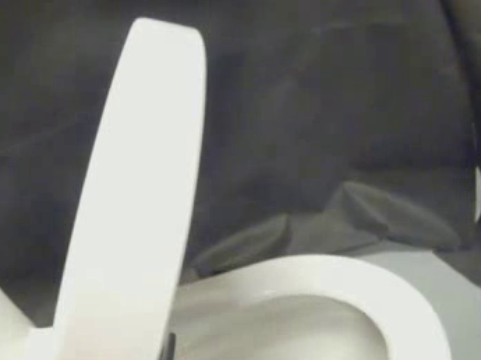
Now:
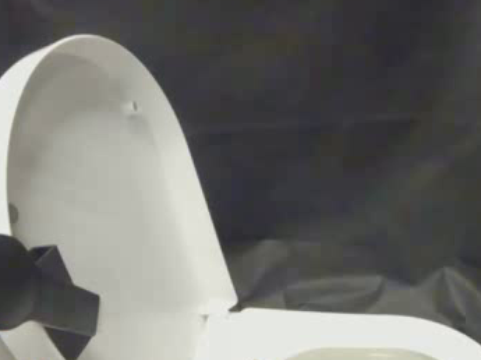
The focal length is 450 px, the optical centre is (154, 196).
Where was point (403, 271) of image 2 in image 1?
[303, 201]
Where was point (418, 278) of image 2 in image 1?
[322, 203]
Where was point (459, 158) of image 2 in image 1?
[303, 73]
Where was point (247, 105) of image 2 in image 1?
[60, 101]
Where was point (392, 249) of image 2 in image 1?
[280, 186]
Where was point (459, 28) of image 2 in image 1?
out of view
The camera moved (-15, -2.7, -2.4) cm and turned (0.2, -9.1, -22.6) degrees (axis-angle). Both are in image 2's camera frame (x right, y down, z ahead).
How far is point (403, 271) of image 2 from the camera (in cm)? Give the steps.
In image 1: (303, 201)
Lens distortion: too large to triangulate
Depth by eye ~ 103.2 cm
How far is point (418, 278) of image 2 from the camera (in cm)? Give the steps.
In image 1: (322, 203)
Lens distortion: too large to triangulate
Depth by eye ~ 102.9 cm
